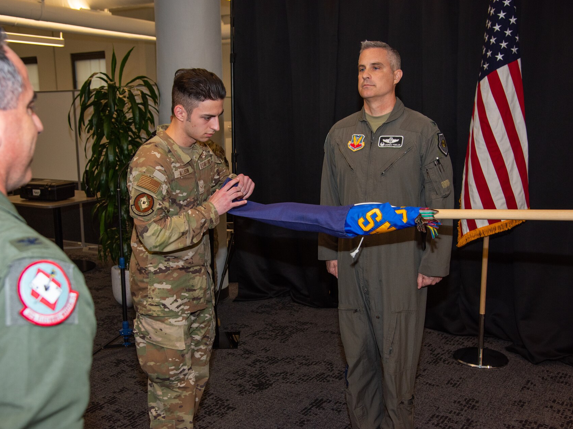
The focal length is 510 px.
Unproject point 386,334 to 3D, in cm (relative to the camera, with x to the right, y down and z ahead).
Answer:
(43, 52, 223)

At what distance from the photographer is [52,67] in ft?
30.0

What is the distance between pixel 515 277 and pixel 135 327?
2.58m

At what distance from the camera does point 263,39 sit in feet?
14.1

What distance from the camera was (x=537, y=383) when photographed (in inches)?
121

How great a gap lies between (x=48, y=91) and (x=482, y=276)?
17.6ft

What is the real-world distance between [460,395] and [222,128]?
2.82m

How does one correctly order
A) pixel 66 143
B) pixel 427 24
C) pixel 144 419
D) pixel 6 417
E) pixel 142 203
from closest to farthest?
pixel 6 417 < pixel 142 203 < pixel 144 419 < pixel 427 24 < pixel 66 143

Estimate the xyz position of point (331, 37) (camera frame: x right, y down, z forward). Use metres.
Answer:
(0.35, -1.38, 3.96)

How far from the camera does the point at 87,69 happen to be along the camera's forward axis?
898 cm

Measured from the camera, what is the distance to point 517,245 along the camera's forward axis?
3461 millimetres

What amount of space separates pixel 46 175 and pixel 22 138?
6.17 metres

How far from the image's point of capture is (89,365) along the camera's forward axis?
87 centimetres

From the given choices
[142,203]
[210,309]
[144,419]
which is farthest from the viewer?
[144,419]

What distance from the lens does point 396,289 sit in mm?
2215

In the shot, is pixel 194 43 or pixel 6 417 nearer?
pixel 6 417

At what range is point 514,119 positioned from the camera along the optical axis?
3.11m

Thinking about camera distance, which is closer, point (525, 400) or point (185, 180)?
point (185, 180)

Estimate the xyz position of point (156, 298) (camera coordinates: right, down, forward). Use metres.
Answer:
(-0.53, 0.34, 2.03)

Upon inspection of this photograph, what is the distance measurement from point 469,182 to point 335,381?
1.49 metres

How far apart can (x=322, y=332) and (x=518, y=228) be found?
1.54 m

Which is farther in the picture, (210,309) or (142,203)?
(210,309)

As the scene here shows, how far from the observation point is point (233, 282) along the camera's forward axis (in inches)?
200
